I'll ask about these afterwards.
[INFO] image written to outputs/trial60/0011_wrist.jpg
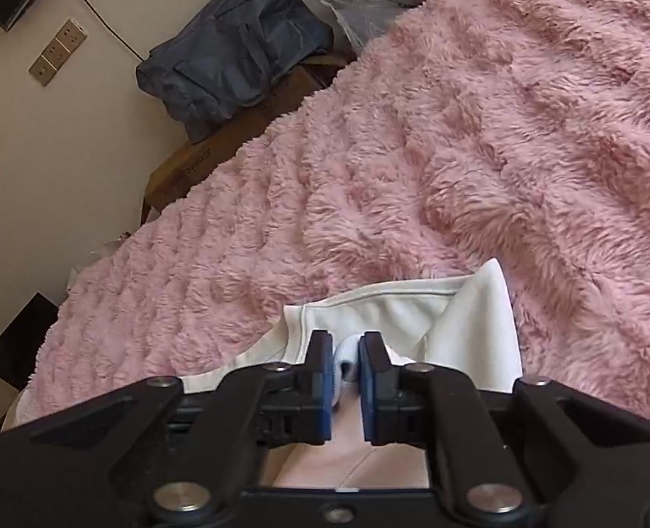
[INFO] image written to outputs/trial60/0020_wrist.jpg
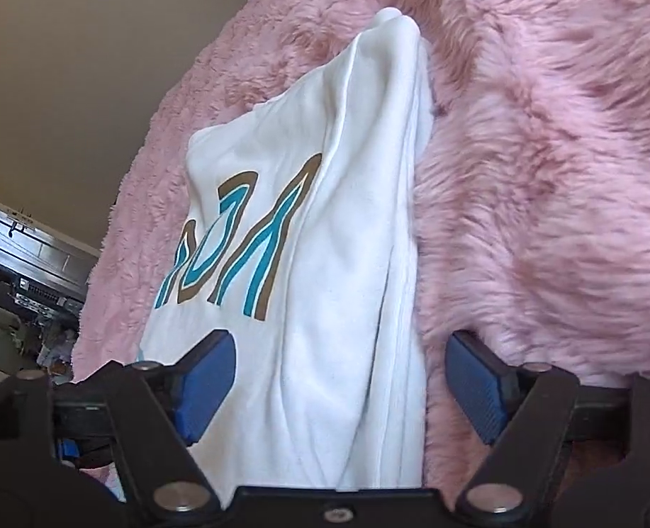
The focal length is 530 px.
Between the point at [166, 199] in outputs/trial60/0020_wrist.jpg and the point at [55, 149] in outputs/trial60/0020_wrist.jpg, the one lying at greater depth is the point at [55, 149] in outputs/trial60/0020_wrist.jpg.
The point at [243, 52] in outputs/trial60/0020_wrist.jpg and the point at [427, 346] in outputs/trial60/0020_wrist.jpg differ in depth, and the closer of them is the point at [427, 346] in outputs/trial60/0020_wrist.jpg.
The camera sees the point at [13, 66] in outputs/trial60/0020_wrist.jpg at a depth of 1996 millimeters.
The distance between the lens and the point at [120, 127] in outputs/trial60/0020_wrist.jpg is 2267 millimeters.
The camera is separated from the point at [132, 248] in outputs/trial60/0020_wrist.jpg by 682 millimeters.
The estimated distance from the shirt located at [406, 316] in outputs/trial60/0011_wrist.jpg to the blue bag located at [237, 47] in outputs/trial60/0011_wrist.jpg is 1211 millimeters.
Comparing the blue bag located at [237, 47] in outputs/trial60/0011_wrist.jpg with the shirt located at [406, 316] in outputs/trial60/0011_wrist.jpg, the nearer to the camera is the shirt.
